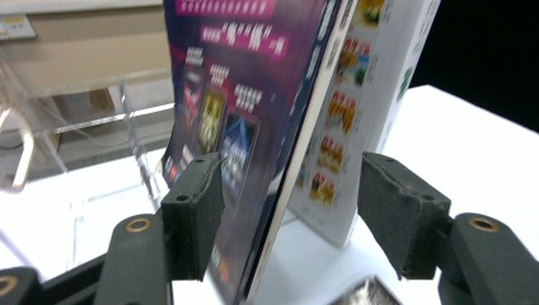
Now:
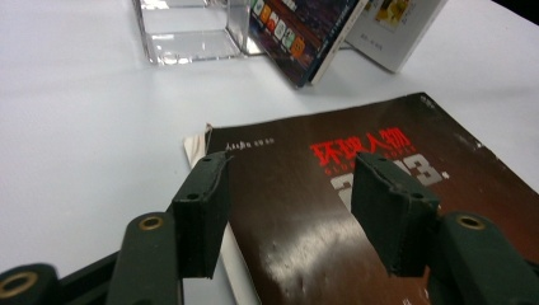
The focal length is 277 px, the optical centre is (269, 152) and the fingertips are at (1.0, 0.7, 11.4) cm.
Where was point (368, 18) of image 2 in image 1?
[303, 195]
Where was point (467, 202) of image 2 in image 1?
out of view
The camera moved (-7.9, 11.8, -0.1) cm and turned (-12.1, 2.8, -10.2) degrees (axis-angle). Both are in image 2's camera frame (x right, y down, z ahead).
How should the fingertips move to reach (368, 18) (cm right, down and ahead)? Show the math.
Same point in image 1: (303, 195)
Lens distortion: small
Corrected for the turn = (303, 195) rotated by (12.1, -2.8, 10.2) degrees = (286, 140)
Shift in y = 140 - 18 = 122 px
Pixels from centre = 140 - 152 = -12 px
Depth = (focal length * move down - pixels from centre * move ahead) / shift = (277 * 11.8 - (-12) * (-0.1)) / 122 = (3268.6 - 1.2) / 122 = 3267.4 / 122 = 26.8 cm
Right of the camera = (x - centre x) * depth / focal length = (368 - 269) * 26.8 / 277 = 9.6 cm
Down from the camera = (y - centre y) * depth / focal length = (18 - 152) * 26.8 / 277 = -13.0 cm
Offset = (right, down, depth) - fingertips = (9.6, -13.0, 26.8) - (1.0, 0.7, 11.4) = (8.6, -13.7, 15.4) cm
If I closed now, would that point be between the fingertips? no
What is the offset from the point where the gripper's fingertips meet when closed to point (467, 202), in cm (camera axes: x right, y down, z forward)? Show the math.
Same point in image 1: out of view, so can't triangulate
Depth ~ 17.5 cm
Right of the camera ~ 12.7 cm
Down from the camera ~ 3.2 cm
Offset = (right, down, depth) - fingertips = (12.7, 3.2, 17.5) - (1.0, 0.7, 11.4) = (11.7, 2.5, 6.1) cm
If I closed now, would that point be between the fingertips? no
